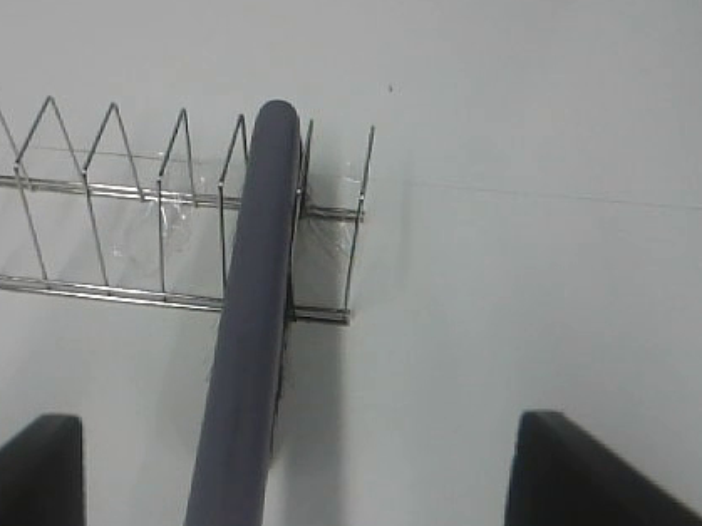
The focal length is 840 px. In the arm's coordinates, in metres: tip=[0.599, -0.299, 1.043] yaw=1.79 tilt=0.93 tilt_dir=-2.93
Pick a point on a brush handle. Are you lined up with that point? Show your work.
Brush handle: pixel (238, 436)
Spot straight below the gripper: below the picture
Offset right in the picture ≈ -0.016 m
Offset up in the picture ≈ 0.083 m
Picture right, in the arm's axes = (cos(yaw), sin(yaw)) = (cos(1.79), sin(1.79)) = (-0.217, 0.976)
Picture up, in the arm's axes = (-sin(yaw), cos(yaw)) = (-0.976, -0.217)
Move = offset right × picture right + offset up × picture up = -0.016 × (-0.217, 0.976) + 0.083 × (-0.976, -0.217) = (-0.078, -0.034) m
Goal = tip + move = (0.599, -0.299) + (-0.078, -0.034) = (0.521, -0.333) m
Length of the move = √((-0.078)² + (-0.034)²) = 0.085 m
Lined up (within 0.02 m)? 0.085 ≥ 0.02, so no
